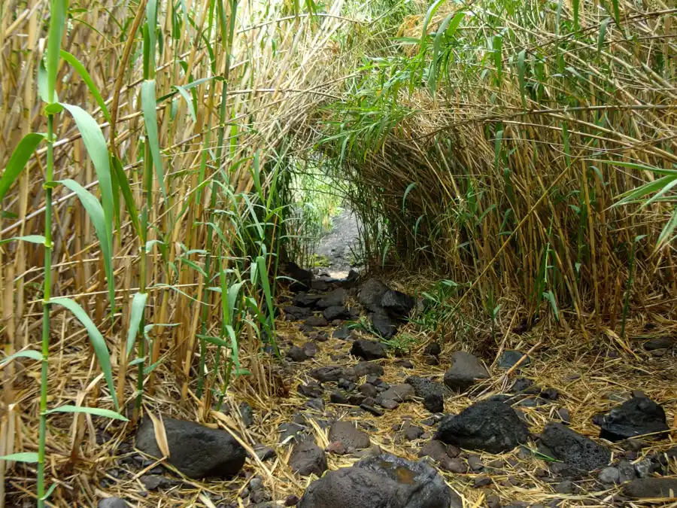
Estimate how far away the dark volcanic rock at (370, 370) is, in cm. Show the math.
Edge pixels: (354, 369), (383, 368)
Physical span ~ 11.5 cm
Span in pixels = sqrt((383 - 354)**2 + (369 - 368)**2) = 29 px
Focal length ~ 510 px
Depth = focal length * physical span / span in pixels = 510 * 11.5 / 29 = 202.2 cm
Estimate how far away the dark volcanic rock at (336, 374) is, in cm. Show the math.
Edge pixels: (310, 374), (356, 373)
Physical span ~ 17.8 cm
Span in pixels = sqrt((356 - 310)**2 + (374 - 373)**2) = 46 px
Depth = focal length * physical span / span in pixels = 510 * 17.8 / 46 = 197.3 cm
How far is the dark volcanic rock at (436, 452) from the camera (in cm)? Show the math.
Edge pixels: (422, 445), (458, 456)
Physical span ~ 10.5 cm
Span in pixels = sqrt((458 - 422)**2 + (456 - 445)**2) = 38 px
Depth = focal length * physical span / span in pixels = 510 * 10.5 / 38 = 140.9 cm
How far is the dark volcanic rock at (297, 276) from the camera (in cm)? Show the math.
Edge pixels: (294, 262), (294, 292)
Physical span ~ 18.6 cm
Span in pixels = 292 - 262 = 30 px
Depth = focal length * physical span / span in pixels = 510 * 18.6 / 30 = 316.2 cm
